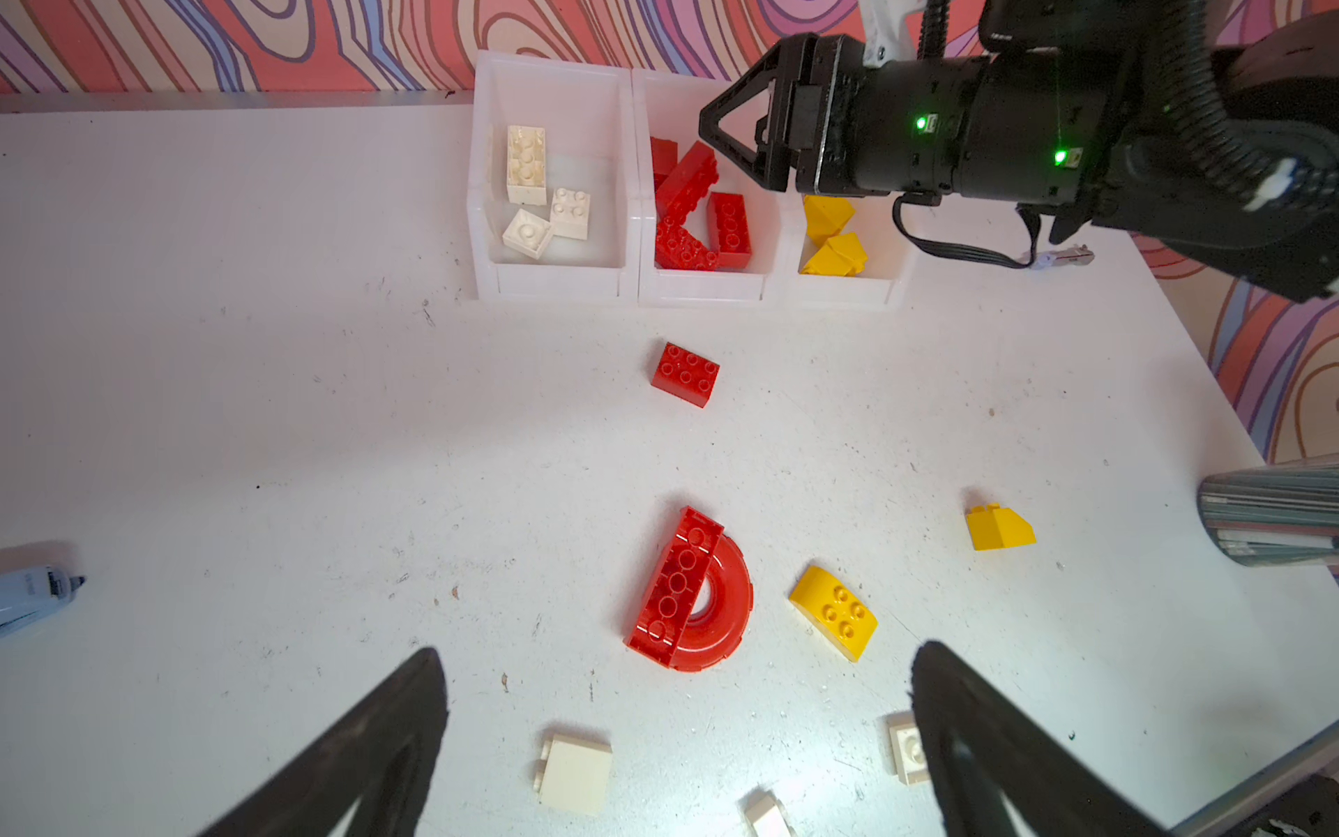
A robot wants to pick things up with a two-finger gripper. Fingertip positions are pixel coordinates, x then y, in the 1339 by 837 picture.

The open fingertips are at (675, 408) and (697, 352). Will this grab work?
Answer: Yes

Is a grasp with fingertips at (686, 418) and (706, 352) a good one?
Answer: Yes

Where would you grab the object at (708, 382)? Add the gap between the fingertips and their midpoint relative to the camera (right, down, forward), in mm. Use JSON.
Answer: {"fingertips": [[667, 416], [690, 338]], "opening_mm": 71, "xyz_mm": [6, -27, 390]}

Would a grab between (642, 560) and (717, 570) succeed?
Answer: Yes

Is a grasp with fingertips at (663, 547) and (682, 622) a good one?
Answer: No

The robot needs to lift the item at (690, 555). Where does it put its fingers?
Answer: [[640, 564], [706, 601]]

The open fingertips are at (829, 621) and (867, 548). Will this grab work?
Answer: No

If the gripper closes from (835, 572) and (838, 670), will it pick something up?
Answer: Yes

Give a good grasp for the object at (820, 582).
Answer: [[815, 647], [852, 584]]

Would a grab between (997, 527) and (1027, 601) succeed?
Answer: No

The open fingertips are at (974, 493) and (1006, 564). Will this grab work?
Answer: Yes

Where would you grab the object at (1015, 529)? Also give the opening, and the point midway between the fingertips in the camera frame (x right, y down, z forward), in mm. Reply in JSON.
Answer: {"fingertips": [[980, 495], [1001, 561]], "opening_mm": 53, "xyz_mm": [271, 93, 398]}

